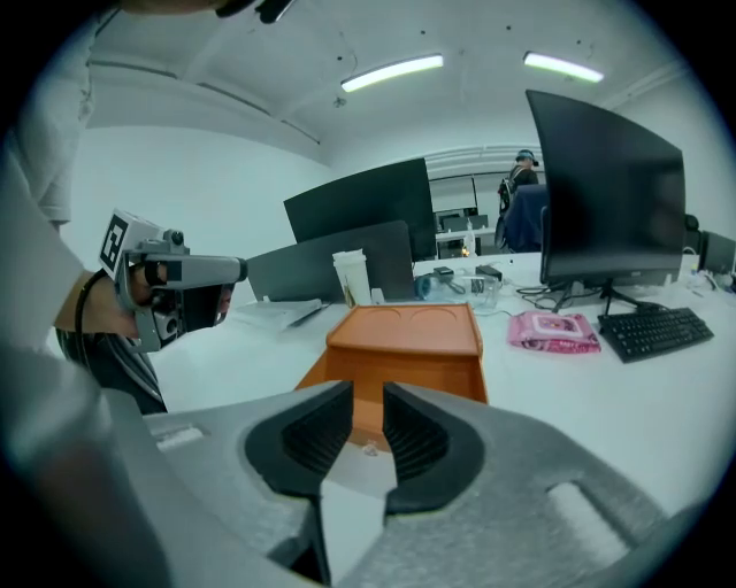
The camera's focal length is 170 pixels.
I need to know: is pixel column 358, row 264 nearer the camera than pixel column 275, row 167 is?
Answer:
yes
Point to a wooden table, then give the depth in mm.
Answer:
The camera can't see the wooden table from here.
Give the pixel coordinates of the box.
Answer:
column 408, row 326
